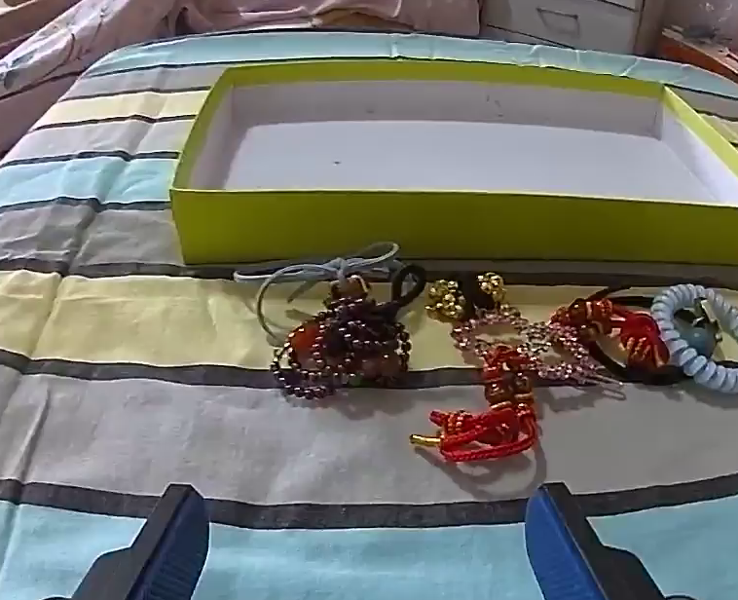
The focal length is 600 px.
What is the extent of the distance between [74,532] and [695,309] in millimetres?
232

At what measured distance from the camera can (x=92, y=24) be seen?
627mm

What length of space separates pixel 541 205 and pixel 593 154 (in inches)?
4.96

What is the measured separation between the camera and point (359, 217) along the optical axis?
22.4 cm

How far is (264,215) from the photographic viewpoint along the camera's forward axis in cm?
22.1

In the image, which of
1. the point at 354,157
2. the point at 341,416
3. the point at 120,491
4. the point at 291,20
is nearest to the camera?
the point at 120,491

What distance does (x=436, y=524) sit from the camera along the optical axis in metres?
0.155

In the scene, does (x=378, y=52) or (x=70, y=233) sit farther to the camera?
(x=378, y=52)

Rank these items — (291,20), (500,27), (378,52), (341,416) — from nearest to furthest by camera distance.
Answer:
(341,416)
(378,52)
(291,20)
(500,27)

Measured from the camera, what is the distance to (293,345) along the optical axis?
0.636ft

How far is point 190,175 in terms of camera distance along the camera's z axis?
9.71 inches

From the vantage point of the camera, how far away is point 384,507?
0.520 ft

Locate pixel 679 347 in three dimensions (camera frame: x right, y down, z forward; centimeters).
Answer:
(11.1, 1.6, 19.3)

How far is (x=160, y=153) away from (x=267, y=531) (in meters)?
0.229

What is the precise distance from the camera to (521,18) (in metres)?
1.282

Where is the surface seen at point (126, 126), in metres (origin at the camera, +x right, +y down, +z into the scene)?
(-0.148, -0.108, 0.335)

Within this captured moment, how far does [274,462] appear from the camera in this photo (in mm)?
169

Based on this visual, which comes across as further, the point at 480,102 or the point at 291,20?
the point at 291,20

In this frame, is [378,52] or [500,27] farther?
[500,27]

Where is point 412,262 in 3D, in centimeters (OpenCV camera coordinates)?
(1.7, -1.5, 24.0)

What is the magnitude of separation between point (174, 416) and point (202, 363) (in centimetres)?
2.3

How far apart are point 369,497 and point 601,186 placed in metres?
0.213

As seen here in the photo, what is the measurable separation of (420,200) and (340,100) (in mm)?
152
